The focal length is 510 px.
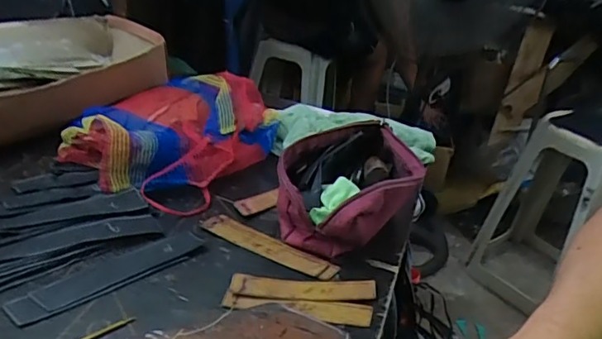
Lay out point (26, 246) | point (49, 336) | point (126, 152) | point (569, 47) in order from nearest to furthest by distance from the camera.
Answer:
point (49, 336)
point (26, 246)
point (126, 152)
point (569, 47)

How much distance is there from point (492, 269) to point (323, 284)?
1336 mm

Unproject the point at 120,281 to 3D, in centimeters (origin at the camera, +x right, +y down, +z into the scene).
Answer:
(-14.6, 9.0, 41.2)

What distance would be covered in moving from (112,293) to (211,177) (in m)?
0.174

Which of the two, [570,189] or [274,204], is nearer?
[274,204]

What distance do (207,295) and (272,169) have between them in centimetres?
23.0

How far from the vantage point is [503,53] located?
1.588 m

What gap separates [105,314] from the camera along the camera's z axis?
382 mm

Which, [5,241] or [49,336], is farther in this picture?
[5,241]

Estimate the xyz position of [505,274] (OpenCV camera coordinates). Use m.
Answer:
(0.652, 0.333, 1.627)

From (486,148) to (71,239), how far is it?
165.7 cm

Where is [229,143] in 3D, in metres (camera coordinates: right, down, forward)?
(-0.081, -0.029, 0.578)

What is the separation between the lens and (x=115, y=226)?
1.504 feet

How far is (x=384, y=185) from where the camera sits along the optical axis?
0.467m

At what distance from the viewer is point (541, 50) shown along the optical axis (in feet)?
5.220

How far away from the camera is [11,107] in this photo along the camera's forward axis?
0.541 metres

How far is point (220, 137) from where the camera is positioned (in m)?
0.584

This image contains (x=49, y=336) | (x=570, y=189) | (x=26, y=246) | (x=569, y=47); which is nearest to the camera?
(x=49, y=336)

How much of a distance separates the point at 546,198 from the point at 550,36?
0.508 m

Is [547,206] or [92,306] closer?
[92,306]

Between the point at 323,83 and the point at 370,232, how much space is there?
1.675 meters

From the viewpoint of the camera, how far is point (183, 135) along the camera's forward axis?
54.7cm

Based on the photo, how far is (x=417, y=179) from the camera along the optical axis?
1.610 feet
